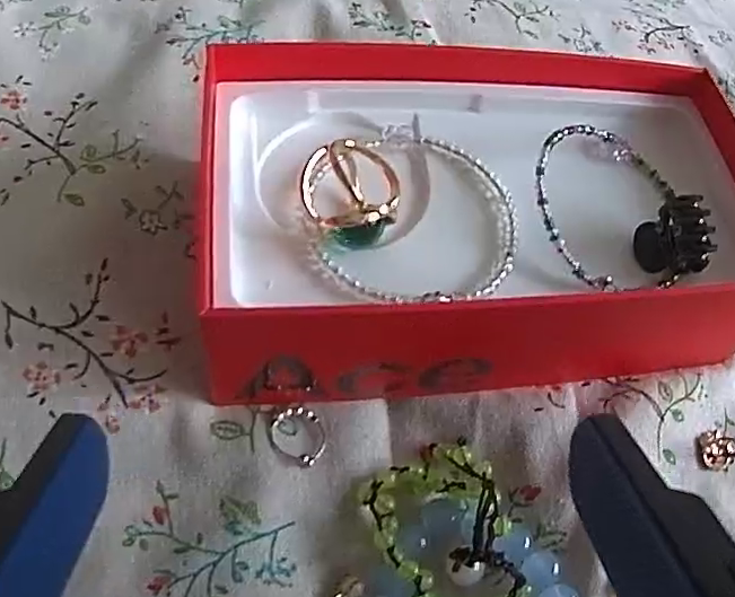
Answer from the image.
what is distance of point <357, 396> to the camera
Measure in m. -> The camera is 0.202 m from point <357, 396>.
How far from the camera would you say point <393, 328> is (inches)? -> The camera is 6.4 in from point <393, 328>.
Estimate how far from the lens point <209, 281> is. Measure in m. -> Point <209, 281> sits about 0.154 m away.
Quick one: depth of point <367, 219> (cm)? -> Approximately 17.6 cm.
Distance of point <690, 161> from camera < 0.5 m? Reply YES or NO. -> YES.
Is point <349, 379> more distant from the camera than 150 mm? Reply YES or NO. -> YES.
